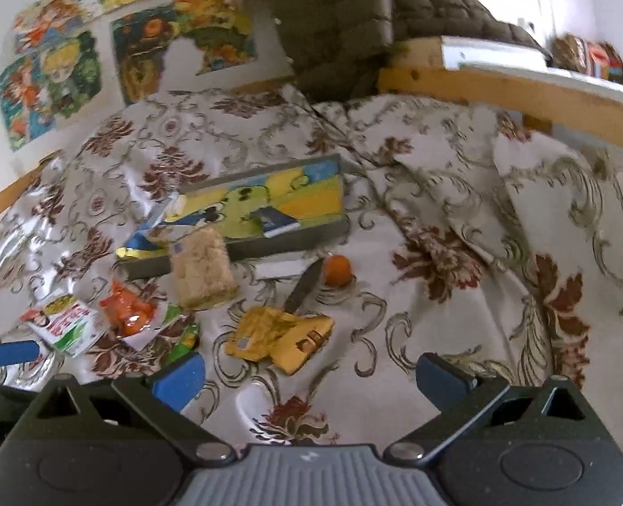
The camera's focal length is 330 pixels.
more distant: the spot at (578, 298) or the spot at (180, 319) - The spot at (180, 319).
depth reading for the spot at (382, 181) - 19.0 inches.
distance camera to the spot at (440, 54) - 21.7 inches.
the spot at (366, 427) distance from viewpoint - 8.3 inches.
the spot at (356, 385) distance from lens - 9.5 inches.
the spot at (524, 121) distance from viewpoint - 15.4 inches.
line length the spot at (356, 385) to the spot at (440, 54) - 25.3 inches.
